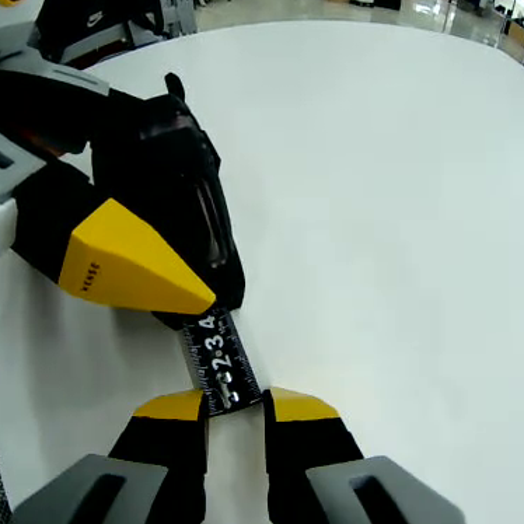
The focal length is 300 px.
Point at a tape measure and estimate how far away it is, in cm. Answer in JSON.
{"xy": [222, 369], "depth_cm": 11.7}
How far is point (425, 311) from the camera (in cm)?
13.5
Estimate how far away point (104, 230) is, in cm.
8.0
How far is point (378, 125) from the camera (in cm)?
21.6
